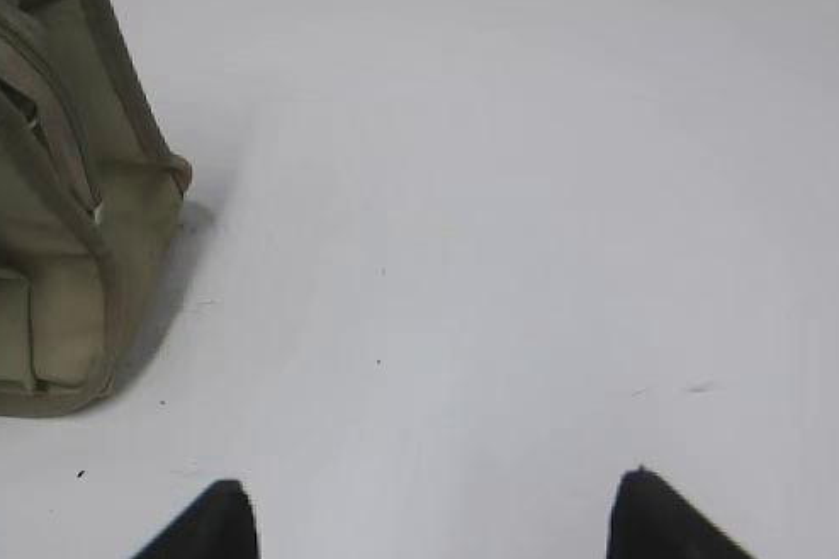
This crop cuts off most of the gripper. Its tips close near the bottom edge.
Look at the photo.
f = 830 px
**How close are the fingertips to the bag at pixel (17, 231), distance-wise (centimetres)? Roughly is fine.**
27 cm

